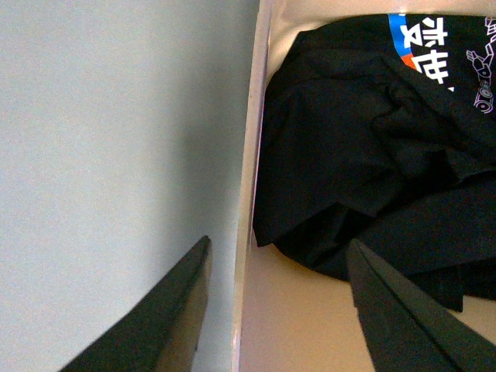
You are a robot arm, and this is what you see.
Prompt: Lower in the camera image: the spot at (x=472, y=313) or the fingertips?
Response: the spot at (x=472, y=313)

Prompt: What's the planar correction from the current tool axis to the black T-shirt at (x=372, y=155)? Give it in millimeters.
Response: 93 mm to the right; 35 mm down

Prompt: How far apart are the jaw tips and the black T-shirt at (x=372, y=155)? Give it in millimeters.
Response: 185 mm

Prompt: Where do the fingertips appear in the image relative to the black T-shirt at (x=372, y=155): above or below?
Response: below

